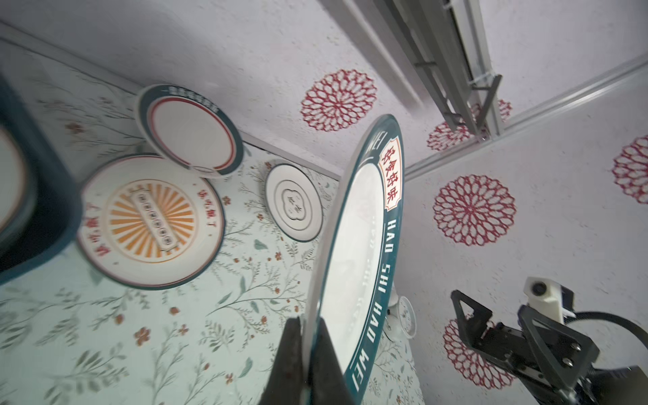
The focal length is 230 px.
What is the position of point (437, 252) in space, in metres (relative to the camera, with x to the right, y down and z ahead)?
(0.446, 0.163, 0.754)

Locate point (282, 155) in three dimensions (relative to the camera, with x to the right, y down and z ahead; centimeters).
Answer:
(-5.8, -10.8, 58.2)

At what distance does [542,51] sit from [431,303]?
66.5cm

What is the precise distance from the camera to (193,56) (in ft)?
1.21

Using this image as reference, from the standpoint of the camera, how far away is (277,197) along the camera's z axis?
1.630 feet

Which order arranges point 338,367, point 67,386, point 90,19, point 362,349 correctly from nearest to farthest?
1. point 338,367
2. point 362,349
3. point 67,386
4. point 90,19

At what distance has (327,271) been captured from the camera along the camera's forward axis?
0.08 metres

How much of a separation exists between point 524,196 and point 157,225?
87.6 centimetres

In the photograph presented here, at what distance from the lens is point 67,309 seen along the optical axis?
23.2 cm

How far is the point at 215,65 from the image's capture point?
38.8 cm

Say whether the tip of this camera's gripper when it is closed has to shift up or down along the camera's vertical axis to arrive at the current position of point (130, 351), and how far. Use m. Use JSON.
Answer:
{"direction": "down", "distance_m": 0.109}

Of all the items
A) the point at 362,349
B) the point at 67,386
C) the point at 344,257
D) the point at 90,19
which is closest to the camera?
the point at 344,257

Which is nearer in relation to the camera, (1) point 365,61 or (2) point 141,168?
(2) point 141,168

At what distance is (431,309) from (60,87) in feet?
3.21

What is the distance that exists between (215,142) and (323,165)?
36.4cm

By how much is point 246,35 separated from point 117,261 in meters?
0.34

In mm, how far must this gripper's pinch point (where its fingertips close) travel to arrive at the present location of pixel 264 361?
331

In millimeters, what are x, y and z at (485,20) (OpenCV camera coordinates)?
(304, -283, 378)

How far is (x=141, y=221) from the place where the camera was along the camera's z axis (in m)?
0.30

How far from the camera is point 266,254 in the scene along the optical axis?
17.03 inches

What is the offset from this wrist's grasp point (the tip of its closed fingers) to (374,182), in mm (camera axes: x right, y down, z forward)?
(54, -64, 78)

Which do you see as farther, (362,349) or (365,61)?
(365,61)

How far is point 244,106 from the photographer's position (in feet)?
1.56

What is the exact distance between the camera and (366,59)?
42.3cm

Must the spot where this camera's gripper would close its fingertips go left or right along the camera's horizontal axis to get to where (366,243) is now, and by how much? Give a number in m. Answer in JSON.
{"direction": "right", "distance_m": 0.052}

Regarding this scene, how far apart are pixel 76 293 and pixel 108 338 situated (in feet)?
0.19

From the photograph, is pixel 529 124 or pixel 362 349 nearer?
pixel 362 349
